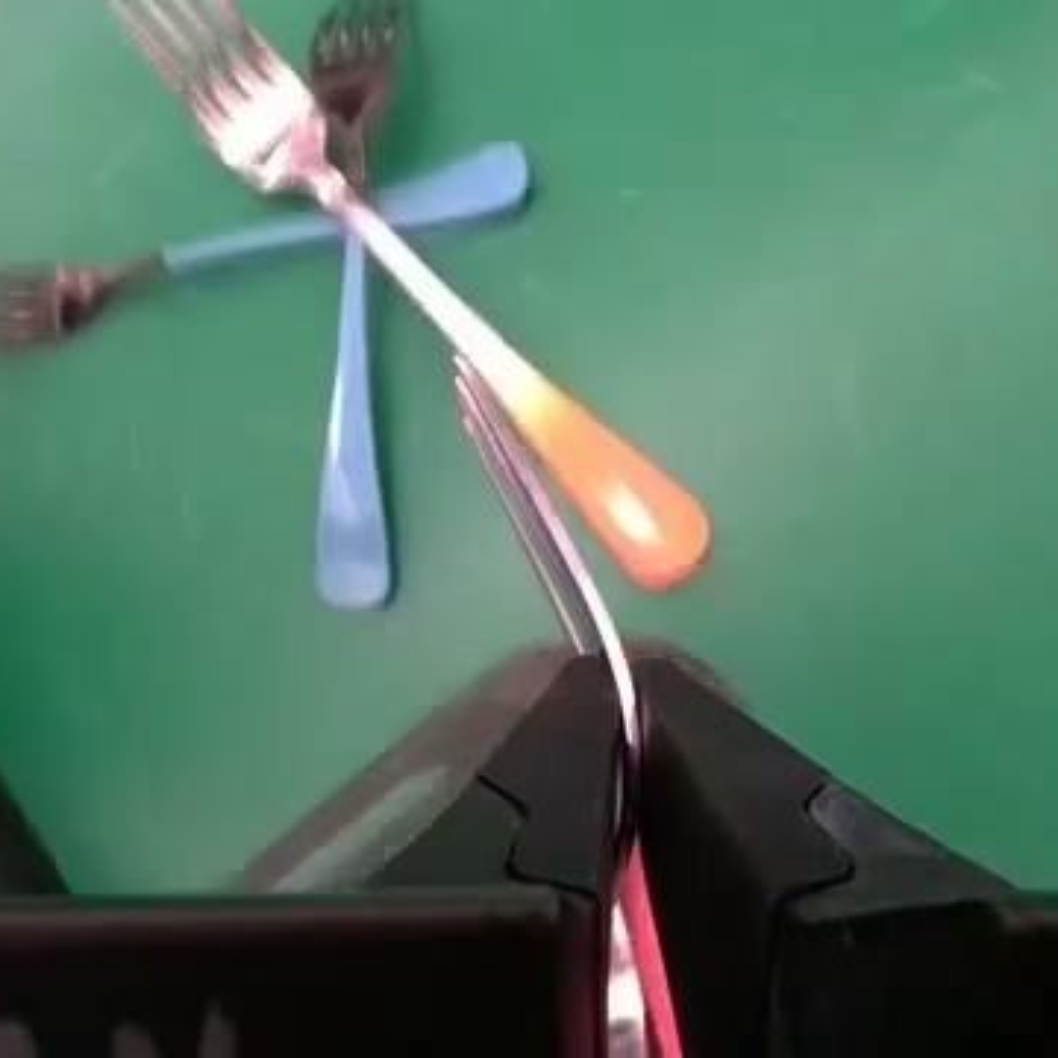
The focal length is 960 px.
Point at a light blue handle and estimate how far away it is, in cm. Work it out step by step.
Location: (354, 527)
Edge pixels: (355, 239), (355, 606)
Apparent span = 606 - 239 = 367 px
Physical span ≈ 9.0 cm
Distance = focal length * physical span / apparent span = 960 * 9.0 / 367 = 23.5 cm
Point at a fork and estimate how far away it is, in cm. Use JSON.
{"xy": [263, 121], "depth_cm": 24.1}
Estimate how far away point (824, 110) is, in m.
0.23
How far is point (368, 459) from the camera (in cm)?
22.1
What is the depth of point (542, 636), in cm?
20.9
